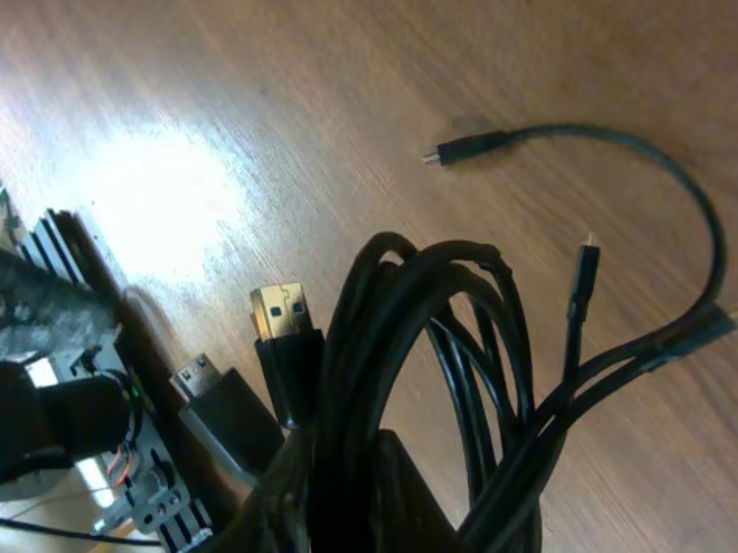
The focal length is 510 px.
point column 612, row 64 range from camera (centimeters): 30.1
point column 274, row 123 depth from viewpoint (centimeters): 39.0
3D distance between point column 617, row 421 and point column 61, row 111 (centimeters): 54.7
